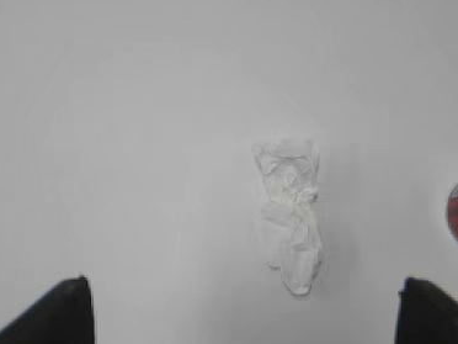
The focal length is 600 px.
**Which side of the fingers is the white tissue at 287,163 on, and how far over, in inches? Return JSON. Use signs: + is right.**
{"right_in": 1.3}

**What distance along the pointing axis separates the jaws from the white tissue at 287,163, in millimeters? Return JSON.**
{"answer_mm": 274}

